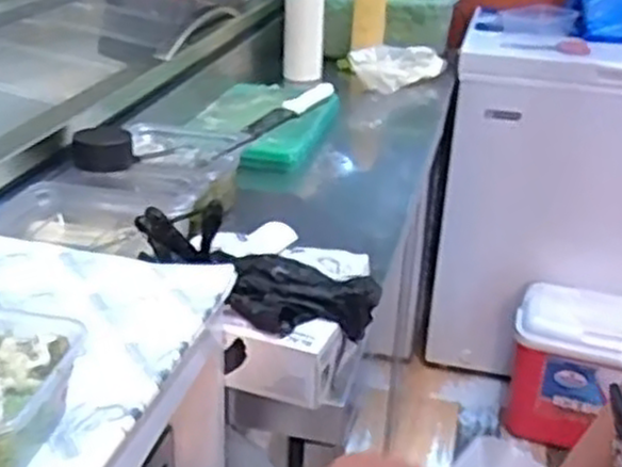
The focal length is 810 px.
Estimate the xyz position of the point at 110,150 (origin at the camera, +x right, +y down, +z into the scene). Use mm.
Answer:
(-231, -95, 922)

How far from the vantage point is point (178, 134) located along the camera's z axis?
1090 millimetres

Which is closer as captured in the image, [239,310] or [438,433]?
[239,310]

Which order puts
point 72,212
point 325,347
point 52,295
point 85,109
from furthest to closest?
point 85,109 → point 72,212 → point 325,347 → point 52,295

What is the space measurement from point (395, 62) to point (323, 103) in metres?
0.315

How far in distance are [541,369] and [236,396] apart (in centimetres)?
113.0

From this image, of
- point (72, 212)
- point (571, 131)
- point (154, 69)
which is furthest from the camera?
point (571, 131)

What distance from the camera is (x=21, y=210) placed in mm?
824

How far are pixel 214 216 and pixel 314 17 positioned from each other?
93.4 cm

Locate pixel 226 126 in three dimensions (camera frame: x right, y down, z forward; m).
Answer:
(-0.136, -0.171, 1.291)

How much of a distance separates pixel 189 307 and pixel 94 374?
104 millimetres

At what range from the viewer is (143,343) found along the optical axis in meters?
0.583

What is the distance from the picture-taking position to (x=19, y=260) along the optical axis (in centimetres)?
67.9

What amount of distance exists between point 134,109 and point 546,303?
1038mm

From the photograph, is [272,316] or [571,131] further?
[571,131]

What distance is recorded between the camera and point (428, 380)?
1927 mm

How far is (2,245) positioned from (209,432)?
0.825 feet

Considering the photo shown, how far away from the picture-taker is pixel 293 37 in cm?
164.7

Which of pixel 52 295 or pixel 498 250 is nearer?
pixel 52 295

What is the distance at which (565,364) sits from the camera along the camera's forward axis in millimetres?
1685

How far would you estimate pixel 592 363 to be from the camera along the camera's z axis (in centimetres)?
165.8

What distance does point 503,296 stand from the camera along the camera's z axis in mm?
1958

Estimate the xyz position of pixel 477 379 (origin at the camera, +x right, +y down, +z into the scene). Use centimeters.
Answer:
(40.2, 35.2, 196.9)
